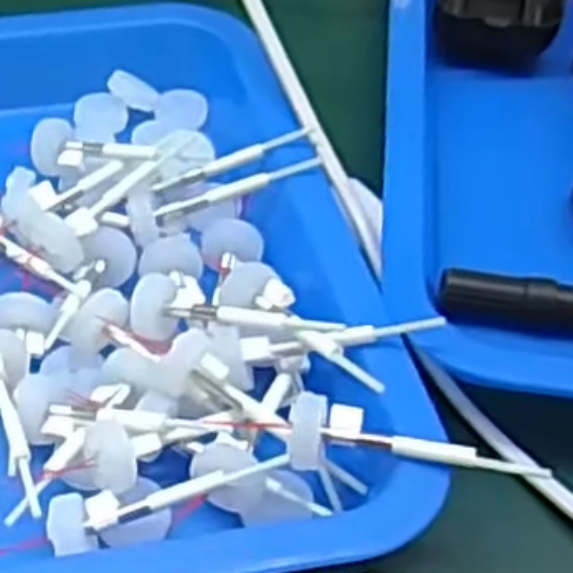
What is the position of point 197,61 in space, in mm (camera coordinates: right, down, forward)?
(-36, -90, 440)

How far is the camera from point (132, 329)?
0.335 meters

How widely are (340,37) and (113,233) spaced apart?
16.6 centimetres

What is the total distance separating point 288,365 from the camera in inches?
13.24

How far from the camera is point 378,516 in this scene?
28.9 centimetres

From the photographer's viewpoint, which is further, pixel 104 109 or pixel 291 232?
pixel 104 109

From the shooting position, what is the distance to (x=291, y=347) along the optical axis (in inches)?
12.70

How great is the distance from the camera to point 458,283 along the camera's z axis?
1.215ft

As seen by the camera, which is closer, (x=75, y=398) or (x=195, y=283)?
(x=75, y=398)

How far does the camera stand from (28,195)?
0.364 metres

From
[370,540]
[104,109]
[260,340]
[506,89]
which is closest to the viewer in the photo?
[370,540]

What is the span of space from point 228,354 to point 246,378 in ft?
0.034

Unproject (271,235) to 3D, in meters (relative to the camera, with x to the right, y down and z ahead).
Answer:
(-0.006, -0.018, 0.380)

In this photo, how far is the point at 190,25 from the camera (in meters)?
0.437

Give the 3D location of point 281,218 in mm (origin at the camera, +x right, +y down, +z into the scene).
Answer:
(-2, -23, 378)

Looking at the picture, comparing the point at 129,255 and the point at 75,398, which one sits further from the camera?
the point at 129,255

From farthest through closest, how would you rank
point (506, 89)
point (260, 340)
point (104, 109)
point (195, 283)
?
point (506, 89) → point (104, 109) → point (195, 283) → point (260, 340)

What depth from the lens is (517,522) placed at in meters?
0.331

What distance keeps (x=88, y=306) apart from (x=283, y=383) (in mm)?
64

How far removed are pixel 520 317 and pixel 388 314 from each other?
0.191ft

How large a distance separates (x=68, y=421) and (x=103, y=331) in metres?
0.035

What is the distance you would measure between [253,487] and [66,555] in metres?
0.055

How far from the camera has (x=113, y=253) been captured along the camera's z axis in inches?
14.20
